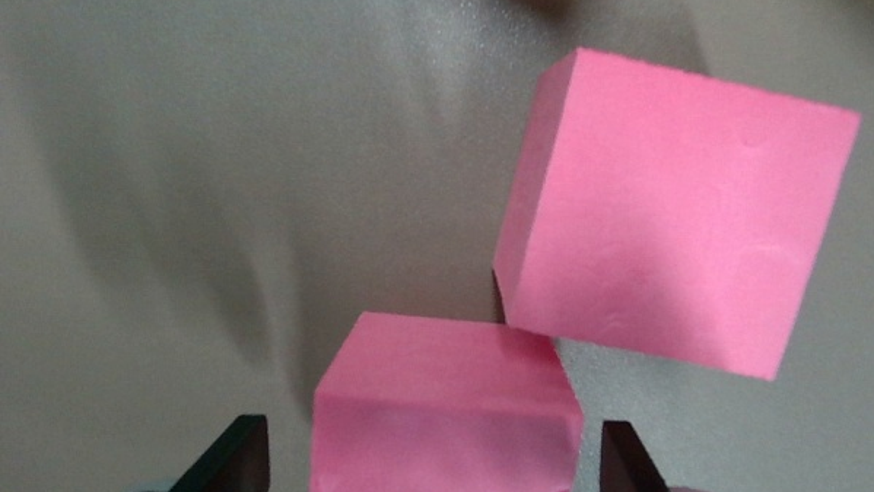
<question>From the camera's view, to which side is the matte crimson foam cube located at <673, 196> displaced from the gripper, left or right?</question>
<answer>Right</answer>
<question>If arms enter from the left and right edges of the photo and the nearer arm always does the grasp, should the right arm take the matte crimson foam cube located at <673, 196>?</question>
<answer>Yes</answer>
